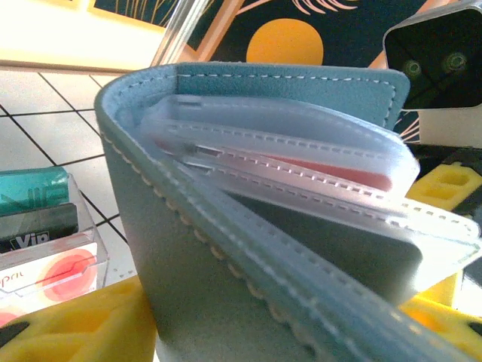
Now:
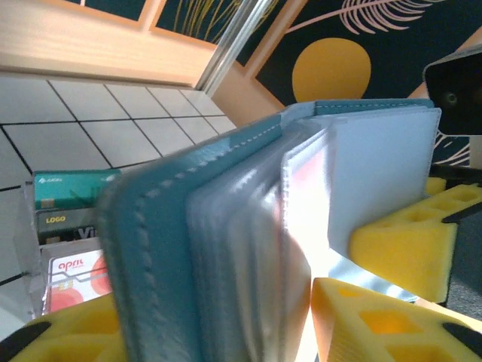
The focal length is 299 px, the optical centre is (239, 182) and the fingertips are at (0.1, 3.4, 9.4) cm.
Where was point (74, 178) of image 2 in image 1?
[5, 180]
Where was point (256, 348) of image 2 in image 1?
out of view
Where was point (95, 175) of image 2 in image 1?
[33, 175]
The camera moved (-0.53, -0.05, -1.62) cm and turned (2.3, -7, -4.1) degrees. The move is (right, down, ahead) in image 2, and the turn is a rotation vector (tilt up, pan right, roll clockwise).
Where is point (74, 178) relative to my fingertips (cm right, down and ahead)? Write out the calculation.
Same point in image 1: (5, 180)
Lens distortion: small
Corrected for the turn = (5, 180) rotated by (-2.3, 7, 4.1) degrees = (59, 178)
Disparity in x = 59 − 74 = -15 px
Pixels from centre = 59 − 239 = -180 px
Depth = (focal length × move right − pixels from centre × move ahead) ÷ disparity = (299 × (-0.53) − (-180) × (-1.62)) ÷ (-15) = (-158.47 − 291.6) ÷ (-15) = -450.07 ÷ (-15) = 30.0 cm
Right of the camera ≈ -16.8 cm
Down from the camera ≈ -0.4 cm
From the fingertips = (right, down, depth) − fingertips = (-16.8, -0.4, 30.0) − (0.1, 3.4, 9.4) = (-16.9, -3.8, 20.6) cm
Between the fingers? no
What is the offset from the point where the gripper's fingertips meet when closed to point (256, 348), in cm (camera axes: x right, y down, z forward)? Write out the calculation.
Same point in image 1: out of view, so can't triangulate
Depth ≈ 7.7 cm
Right of the camera = (x − centre x) × depth ÷ focal length = (256 − 239) × 7.7 ÷ 299 = 0.4 cm
Down from the camera = (y − centre y) × depth ÷ focal length = (348 − 182) × 7.7 ÷ 299 = 4.3 cm
From the fingertips = (right, down, depth) − fingertips = (0.4, 4.3, 7.7) − (0.1, 3.4, 9.4) = (0.3, 0.9, -1.7) cm
Between the fingers? yes
